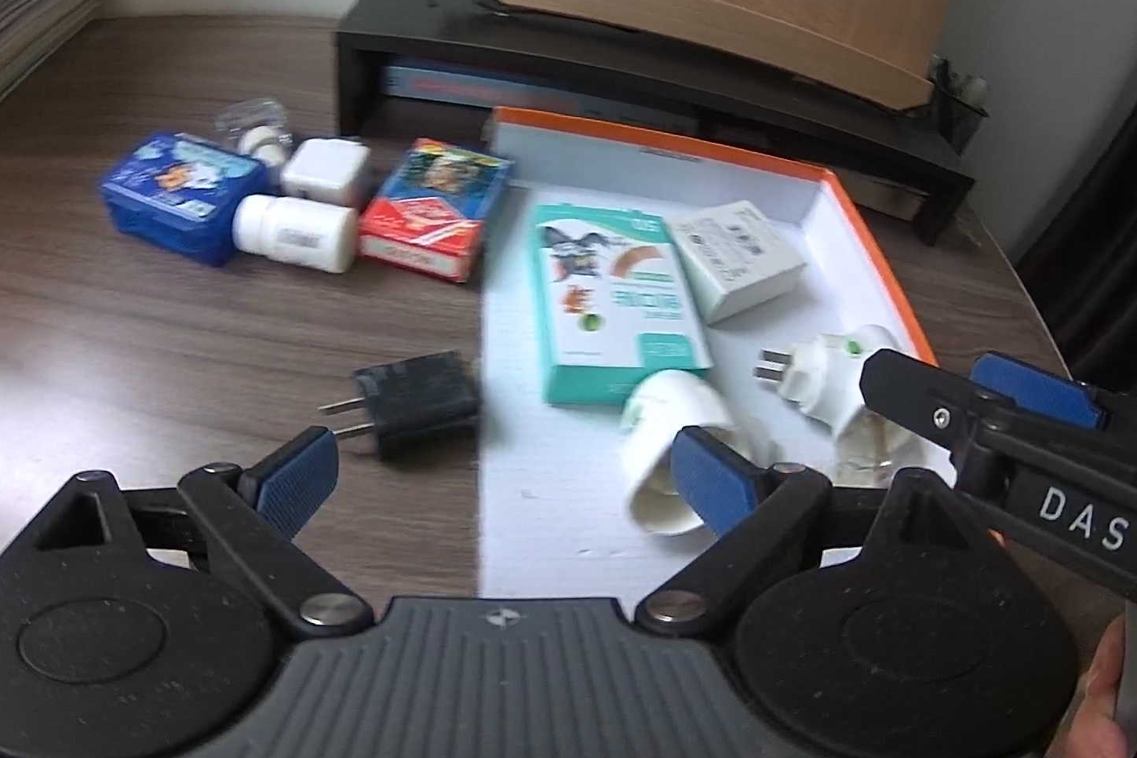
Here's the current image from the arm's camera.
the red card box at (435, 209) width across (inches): 2.3
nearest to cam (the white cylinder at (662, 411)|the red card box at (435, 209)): white cylinder
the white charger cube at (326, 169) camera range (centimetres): 29.8
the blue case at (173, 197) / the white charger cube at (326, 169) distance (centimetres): 8.4
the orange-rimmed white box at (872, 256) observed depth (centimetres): 29.9
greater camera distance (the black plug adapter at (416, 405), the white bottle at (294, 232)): white bottle
